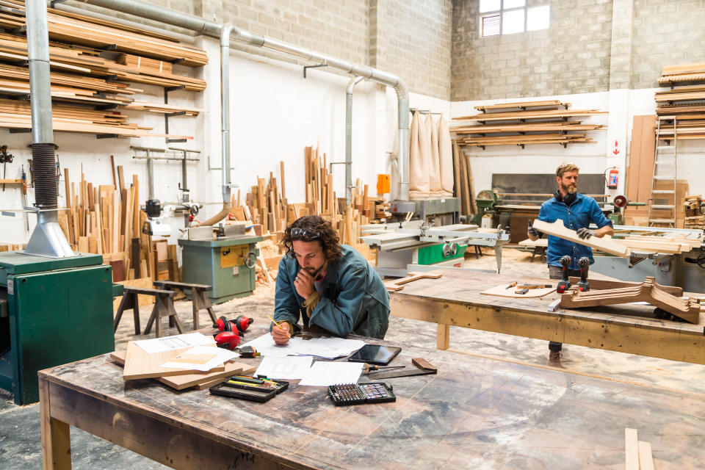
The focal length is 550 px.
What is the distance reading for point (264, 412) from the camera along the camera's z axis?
147 cm

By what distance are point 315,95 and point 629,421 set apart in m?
6.58

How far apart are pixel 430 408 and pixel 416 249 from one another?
428 centimetres

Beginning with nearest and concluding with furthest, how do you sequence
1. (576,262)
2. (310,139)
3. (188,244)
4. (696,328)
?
(696,328) → (576,262) → (188,244) → (310,139)

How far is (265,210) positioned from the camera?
6.62 metres

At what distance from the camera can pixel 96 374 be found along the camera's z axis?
1750mm

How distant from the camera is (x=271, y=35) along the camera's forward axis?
6.74 m

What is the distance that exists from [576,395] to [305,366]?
32.5 inches

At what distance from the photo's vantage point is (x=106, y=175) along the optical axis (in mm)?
5184

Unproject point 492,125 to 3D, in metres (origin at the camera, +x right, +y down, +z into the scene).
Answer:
(2.56, -1.99, 10.09)

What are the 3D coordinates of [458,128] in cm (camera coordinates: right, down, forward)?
(197, -199, 1026)

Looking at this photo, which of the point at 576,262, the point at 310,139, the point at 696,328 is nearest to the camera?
the point at 696,328

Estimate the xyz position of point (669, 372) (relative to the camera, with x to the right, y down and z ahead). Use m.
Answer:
(2.11, 0.92, 3.67)

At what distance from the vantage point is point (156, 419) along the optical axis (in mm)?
1460

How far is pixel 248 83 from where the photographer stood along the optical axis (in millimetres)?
6422

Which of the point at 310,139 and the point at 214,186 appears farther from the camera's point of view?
the point at 310,139

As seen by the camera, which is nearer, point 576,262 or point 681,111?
point 576,262

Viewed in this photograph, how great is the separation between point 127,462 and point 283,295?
1028 mm

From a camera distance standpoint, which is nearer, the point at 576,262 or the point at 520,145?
the point at 576,262

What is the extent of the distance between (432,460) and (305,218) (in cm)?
126

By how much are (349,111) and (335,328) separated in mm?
5968

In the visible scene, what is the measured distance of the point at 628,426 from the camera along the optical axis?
54.2 inches

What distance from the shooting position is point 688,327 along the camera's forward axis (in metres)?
2.31
